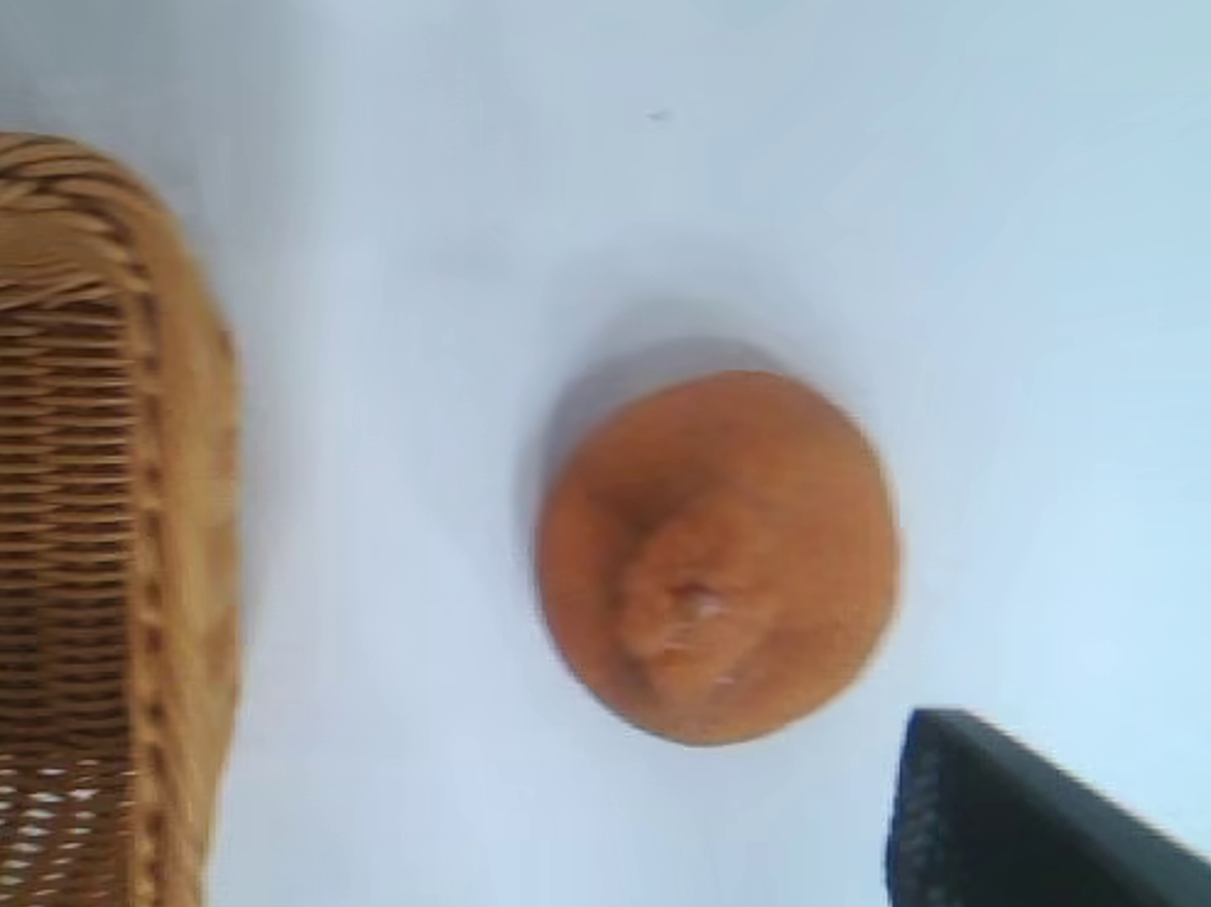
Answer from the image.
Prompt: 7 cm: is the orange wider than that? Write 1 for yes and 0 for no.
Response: 1

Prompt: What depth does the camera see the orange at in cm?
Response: 29.2

